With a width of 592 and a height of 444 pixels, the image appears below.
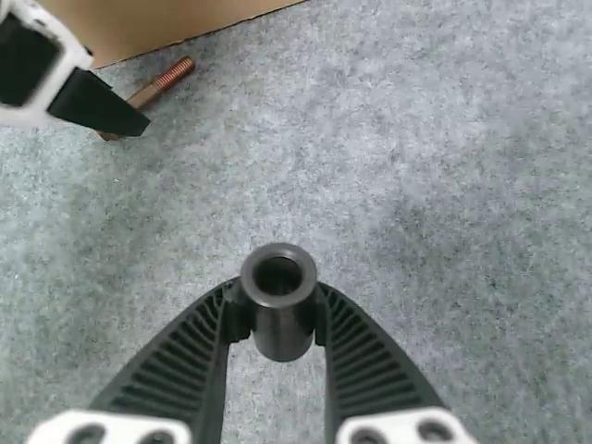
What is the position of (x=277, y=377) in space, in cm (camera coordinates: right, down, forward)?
(-1.3, 7.7, 20.7)

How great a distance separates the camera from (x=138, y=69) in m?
0.282

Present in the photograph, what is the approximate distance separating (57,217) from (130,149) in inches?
2.39

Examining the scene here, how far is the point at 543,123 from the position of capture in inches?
8.67

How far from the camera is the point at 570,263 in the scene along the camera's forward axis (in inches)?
7.80

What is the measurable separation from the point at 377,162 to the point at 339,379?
6.21 inches

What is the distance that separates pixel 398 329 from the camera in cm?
20.3

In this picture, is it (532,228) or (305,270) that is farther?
(532,228)

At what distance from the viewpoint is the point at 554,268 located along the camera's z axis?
0.199 m

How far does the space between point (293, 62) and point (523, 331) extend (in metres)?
0.196

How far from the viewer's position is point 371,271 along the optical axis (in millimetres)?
214

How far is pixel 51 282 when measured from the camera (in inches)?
9.61

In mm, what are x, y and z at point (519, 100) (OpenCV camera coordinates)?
(116, -66, 226)

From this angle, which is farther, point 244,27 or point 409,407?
point 244,27

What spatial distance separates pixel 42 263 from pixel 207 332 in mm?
197

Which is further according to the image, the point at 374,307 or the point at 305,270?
the point at 374,307

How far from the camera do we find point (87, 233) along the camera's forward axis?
250mm
